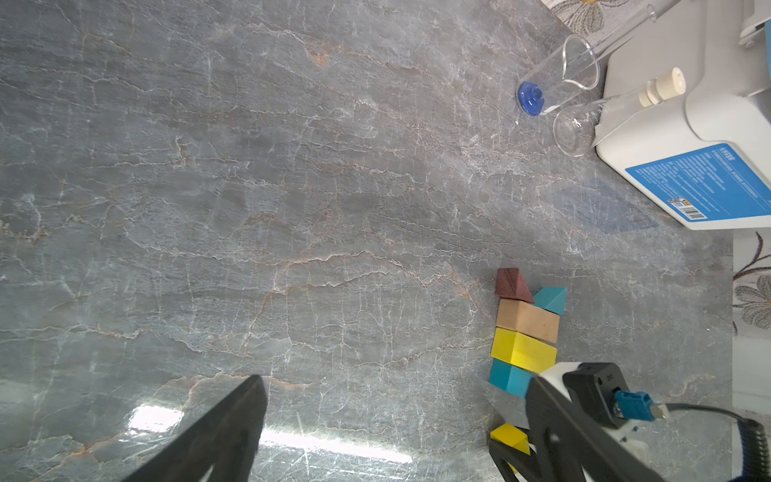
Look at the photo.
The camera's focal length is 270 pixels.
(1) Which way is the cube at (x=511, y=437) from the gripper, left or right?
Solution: Right.
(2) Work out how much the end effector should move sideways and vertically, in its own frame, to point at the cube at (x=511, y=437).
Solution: Right: 4.5 inches / down: 7.4 inches.
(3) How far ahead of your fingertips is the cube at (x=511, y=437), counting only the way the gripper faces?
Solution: About 3.5 inches.
